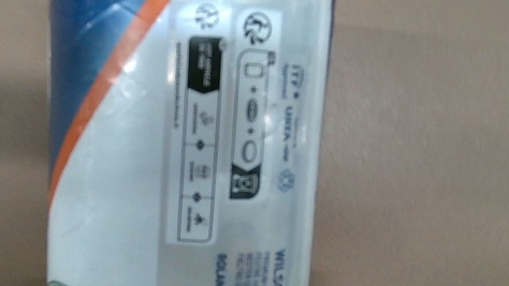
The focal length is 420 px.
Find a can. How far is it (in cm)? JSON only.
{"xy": [192, 18], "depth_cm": 7.9}
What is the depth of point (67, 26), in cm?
8.4
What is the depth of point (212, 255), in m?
0.09
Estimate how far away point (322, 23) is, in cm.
8.9
